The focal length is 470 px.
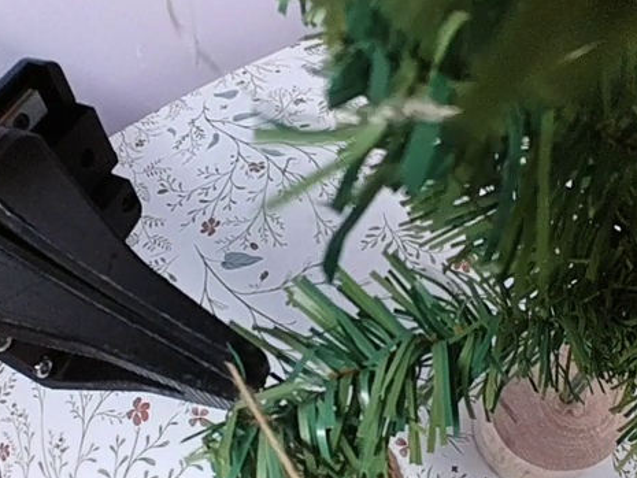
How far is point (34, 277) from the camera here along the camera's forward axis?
8.3 centimetres

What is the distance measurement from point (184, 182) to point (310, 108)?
0.149 metres

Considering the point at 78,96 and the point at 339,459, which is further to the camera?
the point at 78,96

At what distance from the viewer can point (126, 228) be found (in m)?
0.154

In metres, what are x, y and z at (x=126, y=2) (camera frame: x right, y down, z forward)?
(-0.233, -0.289, 0.488)

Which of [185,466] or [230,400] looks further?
[185,466]

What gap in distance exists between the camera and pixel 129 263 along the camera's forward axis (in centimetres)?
9.0

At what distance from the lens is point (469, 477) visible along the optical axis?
0.741 feet

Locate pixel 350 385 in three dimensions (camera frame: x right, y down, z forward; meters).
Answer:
(0.007, 0.031, 0.097)

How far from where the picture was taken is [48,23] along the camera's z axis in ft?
1.473

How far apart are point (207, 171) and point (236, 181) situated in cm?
3.8

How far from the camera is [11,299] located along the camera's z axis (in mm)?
80

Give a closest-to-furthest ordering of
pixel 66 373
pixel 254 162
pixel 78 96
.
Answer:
pixel 66 373 < pixel 254 162 < pixel 78 96

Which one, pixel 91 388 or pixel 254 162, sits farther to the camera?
pixel 254 162

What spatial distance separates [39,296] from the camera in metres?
0.082

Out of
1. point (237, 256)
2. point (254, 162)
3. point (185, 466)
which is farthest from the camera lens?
point (254, 162)

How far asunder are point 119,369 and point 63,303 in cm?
3.2

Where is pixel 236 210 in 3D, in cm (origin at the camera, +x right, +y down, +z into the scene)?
(-7.0, -2.5, 39.3)

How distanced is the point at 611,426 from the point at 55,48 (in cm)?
63.1

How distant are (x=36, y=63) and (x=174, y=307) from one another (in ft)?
0.289

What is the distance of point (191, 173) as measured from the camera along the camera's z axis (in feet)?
1.435

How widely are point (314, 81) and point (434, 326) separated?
1.472ft

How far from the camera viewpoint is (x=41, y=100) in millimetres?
117
